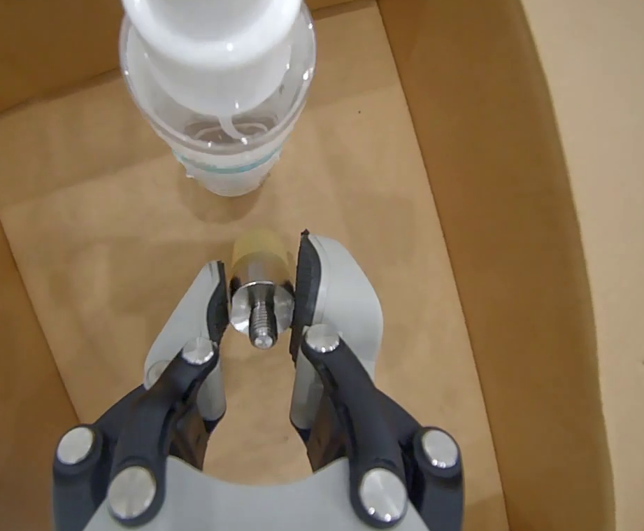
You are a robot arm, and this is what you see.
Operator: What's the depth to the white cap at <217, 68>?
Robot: around 4.7 centimeters
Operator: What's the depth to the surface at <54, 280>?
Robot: around 14.0 centimeters
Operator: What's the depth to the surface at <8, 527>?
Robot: around 9.3 centimeters
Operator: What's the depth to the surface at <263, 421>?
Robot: around 16.8 centimeters
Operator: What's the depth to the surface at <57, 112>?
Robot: around 13.4 centimeters
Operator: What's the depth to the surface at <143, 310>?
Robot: around 15.0 centimeters
